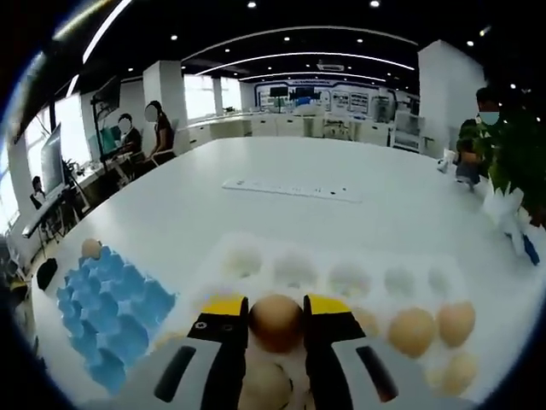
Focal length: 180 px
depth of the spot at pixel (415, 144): 1.85 m
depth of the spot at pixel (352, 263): 0.16 m
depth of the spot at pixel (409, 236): 0.22 m
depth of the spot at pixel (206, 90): 4.59 m
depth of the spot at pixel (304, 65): 4.69 m
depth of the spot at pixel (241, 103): 6.15 m
